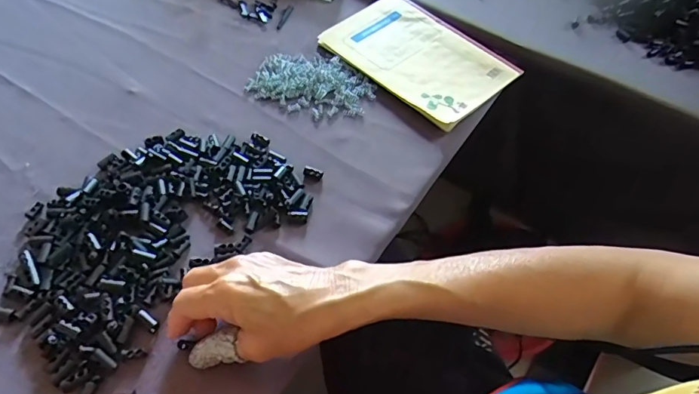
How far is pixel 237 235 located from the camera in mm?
417

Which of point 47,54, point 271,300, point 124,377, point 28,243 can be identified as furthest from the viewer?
point 47,54

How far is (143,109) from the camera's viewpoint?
0.51 metres

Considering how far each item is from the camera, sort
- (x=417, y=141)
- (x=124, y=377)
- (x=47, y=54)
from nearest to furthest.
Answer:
(x=124, y=377), (x=417, y=141), (x=47, y=54)

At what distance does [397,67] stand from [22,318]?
16.90 inches

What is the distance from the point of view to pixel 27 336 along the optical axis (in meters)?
0.36

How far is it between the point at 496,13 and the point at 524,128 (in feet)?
0.56

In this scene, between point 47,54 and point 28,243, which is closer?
point 28,243

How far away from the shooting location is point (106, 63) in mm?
552

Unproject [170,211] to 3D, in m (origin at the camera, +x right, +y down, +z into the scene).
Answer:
(-0.156, 0.013, 0.423)

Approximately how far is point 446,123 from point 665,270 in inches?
9.68

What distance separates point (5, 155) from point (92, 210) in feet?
0.43

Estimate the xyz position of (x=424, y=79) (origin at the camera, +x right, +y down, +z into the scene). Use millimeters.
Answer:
(87, -136, 543)

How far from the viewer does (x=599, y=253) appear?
0.35 metres

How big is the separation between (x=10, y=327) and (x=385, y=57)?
1.458 feet

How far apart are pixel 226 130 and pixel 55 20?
304mm

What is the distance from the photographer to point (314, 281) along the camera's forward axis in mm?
324

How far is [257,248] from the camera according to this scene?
411mm

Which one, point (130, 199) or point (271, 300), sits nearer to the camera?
point (271, 300)

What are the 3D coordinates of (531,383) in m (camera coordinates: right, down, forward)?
(0.151, 0.154, 0.398)

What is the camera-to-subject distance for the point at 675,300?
30.3 centimetres

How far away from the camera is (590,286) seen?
0.32 meters

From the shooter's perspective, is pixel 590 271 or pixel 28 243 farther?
pixel 28 243
